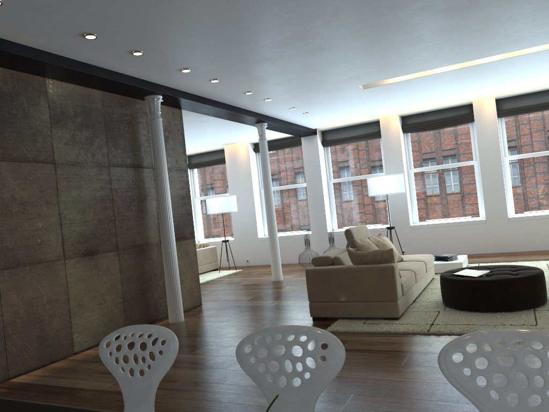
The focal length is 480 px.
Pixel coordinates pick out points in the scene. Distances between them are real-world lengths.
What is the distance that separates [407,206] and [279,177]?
3.24 meters

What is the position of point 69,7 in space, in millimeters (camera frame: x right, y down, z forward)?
(-1576, -1531, 3665)

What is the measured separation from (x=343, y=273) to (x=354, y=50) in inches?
99.5

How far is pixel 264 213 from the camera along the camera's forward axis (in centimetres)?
1180

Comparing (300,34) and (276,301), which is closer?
(300,34)

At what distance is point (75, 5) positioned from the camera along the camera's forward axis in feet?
11.9

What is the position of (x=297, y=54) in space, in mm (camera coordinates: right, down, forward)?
(258, -1707, 5378)

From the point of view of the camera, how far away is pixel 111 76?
5223 mm

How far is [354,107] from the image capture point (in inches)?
342

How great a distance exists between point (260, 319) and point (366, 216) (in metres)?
5.56

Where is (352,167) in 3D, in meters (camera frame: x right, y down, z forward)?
(1.77, -0.88, 10.80)

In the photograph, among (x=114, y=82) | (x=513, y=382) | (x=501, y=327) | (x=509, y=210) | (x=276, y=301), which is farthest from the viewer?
(x=509, y=210)

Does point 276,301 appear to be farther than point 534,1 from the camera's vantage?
Yes

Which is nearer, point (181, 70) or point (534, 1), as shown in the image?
point (534, 1)

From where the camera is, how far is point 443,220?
9925 mm

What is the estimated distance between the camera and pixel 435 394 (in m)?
3.03

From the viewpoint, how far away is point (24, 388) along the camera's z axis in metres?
4.04

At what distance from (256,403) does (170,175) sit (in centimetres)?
409

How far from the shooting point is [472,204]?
967 centimetres

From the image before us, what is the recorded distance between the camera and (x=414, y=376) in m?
3.35

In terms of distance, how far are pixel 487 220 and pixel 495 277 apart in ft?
15.8

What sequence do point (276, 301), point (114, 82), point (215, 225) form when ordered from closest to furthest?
point (114, 82), point (276, 301), point (215, 225)

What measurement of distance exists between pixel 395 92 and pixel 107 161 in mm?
4728
